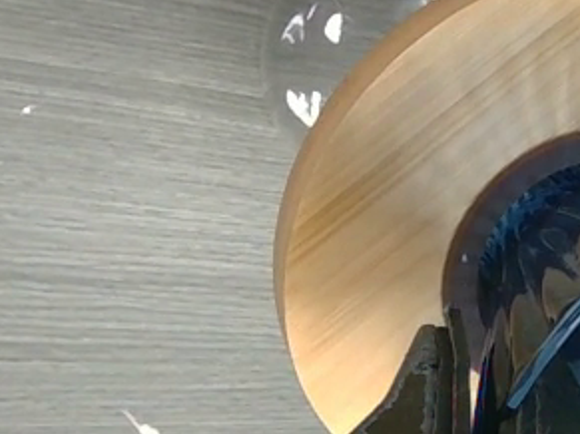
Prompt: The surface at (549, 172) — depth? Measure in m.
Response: Its depth is about 0.15 m.

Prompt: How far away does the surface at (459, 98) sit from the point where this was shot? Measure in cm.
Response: Depth: 15 cm.

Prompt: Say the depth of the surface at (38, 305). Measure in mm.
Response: 307 mm from the camera.

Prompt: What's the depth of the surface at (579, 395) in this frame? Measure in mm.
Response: Depth: 100 mm.

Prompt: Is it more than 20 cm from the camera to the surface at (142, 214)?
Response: Yes.

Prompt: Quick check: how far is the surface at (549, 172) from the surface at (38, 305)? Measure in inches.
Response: I get 8 in.

